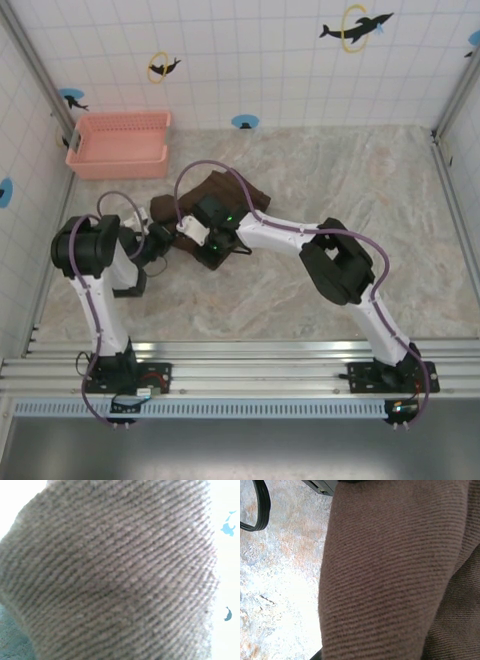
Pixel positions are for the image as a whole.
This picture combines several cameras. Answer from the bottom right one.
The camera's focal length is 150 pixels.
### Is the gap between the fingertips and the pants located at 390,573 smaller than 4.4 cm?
no

